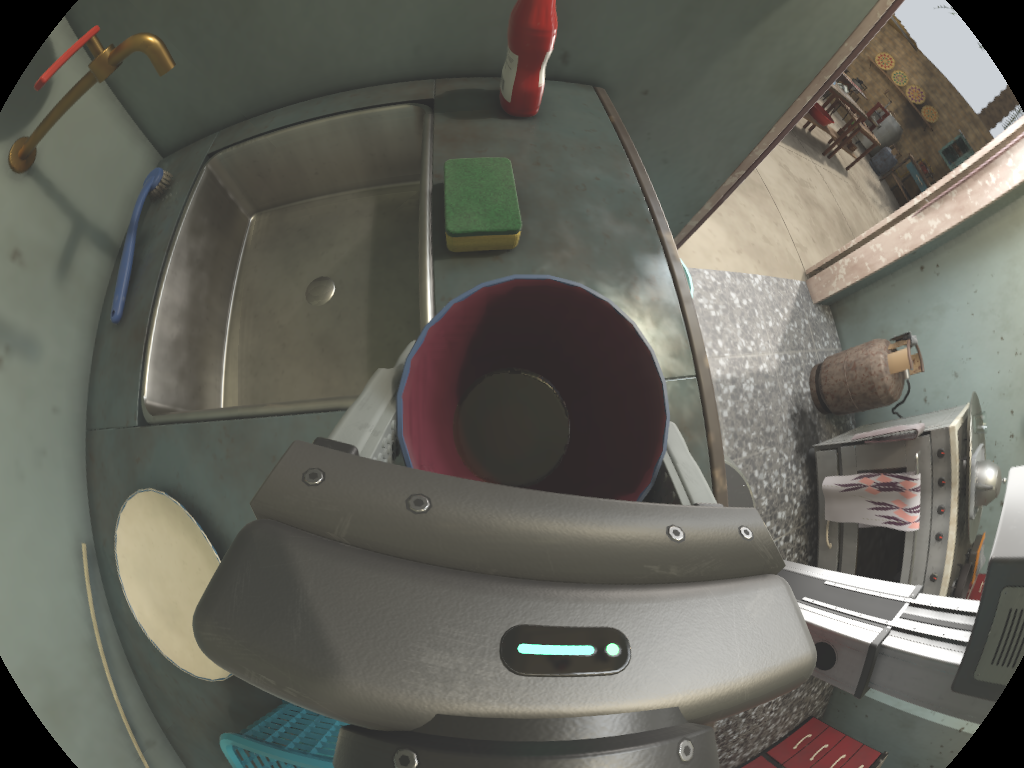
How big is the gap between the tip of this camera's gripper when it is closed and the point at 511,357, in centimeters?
2.6

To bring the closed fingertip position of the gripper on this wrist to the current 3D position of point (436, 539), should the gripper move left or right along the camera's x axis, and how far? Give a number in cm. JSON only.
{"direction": "left", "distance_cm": 1.9}

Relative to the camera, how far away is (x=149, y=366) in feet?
0.788

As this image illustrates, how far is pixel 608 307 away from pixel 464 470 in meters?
0.101

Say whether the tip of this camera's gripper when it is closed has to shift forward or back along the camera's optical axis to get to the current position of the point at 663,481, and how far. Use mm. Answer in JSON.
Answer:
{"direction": "back", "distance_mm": 53}

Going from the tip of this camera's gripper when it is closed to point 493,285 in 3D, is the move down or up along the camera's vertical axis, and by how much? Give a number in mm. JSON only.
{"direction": "up", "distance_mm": 30}

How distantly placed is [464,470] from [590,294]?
10.1cm

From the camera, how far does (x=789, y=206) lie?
5.237 ft

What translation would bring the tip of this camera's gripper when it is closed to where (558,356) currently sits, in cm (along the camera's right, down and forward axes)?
(1.5, -1.1, 0.9)

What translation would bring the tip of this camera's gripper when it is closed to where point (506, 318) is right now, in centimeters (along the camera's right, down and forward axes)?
(-0.9, -2.4, -1.8)

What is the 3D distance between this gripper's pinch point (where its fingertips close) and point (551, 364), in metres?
0.025

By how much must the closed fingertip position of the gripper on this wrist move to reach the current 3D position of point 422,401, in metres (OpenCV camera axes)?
(-0.038, 0.008, -0.034)

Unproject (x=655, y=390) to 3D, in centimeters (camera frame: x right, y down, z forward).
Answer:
(4.9, 0.2, 11.2)

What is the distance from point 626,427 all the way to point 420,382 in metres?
0.079

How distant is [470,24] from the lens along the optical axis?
0.914 feet

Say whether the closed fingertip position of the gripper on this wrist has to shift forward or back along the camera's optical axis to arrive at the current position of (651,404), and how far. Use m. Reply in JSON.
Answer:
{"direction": "back", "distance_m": 0.038}

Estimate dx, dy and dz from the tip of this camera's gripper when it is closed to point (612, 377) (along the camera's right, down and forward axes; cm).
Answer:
(3.4, -0.1, -1.5)

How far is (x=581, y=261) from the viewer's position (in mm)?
310

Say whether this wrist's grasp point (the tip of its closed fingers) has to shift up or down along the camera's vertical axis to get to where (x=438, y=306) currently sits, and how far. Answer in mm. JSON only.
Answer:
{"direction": "up", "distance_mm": 64}

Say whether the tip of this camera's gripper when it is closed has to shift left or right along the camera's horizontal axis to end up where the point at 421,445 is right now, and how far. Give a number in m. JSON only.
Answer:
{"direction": "left", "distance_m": 0.037}
